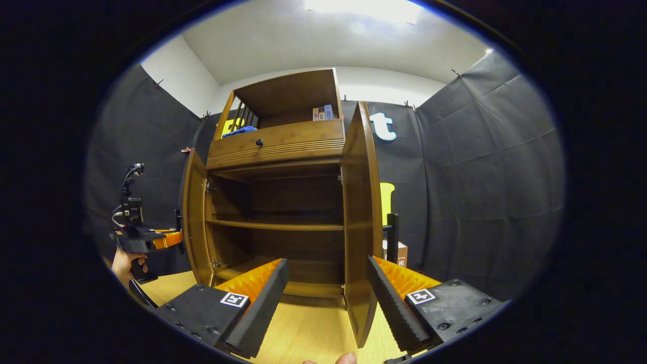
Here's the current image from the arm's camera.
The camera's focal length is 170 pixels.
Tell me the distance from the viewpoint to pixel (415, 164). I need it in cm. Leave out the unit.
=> 98.8
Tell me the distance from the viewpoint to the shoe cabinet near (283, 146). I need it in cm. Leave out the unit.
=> 50.5
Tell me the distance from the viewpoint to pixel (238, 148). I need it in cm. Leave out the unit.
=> 53.1
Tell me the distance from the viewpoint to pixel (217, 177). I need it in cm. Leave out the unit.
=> 58.9
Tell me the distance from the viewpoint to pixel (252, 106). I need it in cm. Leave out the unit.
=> 85.7
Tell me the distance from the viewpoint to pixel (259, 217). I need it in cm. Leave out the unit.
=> 82.2
